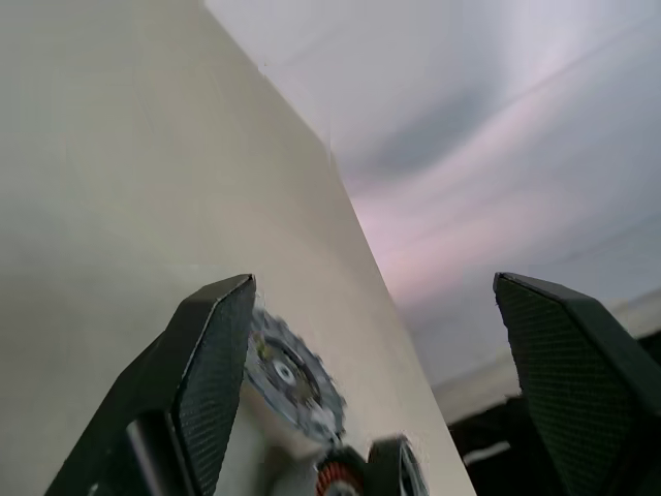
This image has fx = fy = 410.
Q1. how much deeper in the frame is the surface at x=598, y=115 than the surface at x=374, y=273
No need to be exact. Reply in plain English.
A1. The additional distance from the camera to the surface at x=598, y=115, beyond the surface at x=374, y=273, is 19 centimetres.

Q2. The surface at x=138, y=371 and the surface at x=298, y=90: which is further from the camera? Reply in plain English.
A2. As for the surface at x=138, y=371 and the surface at x=298, y=90, the farther away is the surface at x=298, y=90.

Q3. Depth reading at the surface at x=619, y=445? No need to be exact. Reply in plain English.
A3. From the lens, the surface at x=619, y=445 is about 6 centimetres away.

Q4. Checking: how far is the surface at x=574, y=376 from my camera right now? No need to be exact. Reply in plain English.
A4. The z-distance from the camera to the surface at x=574, y=376 is 7 centimetres.

